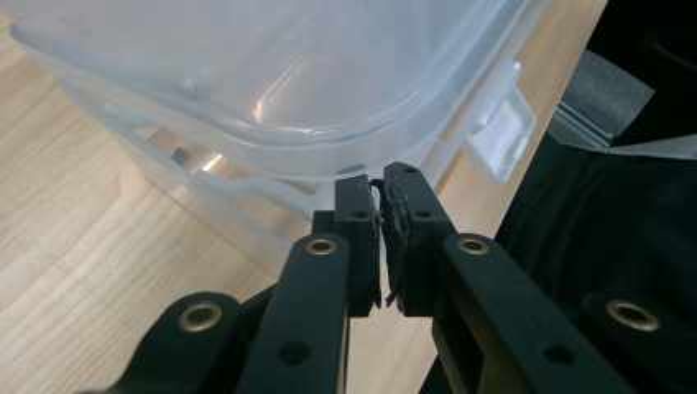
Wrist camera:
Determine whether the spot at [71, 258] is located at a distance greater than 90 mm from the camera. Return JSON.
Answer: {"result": true}
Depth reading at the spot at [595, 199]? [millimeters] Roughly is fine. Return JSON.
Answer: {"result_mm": 308}
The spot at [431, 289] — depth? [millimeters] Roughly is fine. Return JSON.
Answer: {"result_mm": 85}
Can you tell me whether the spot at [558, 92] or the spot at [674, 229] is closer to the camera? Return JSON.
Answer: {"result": "spot at [674, 229]"}
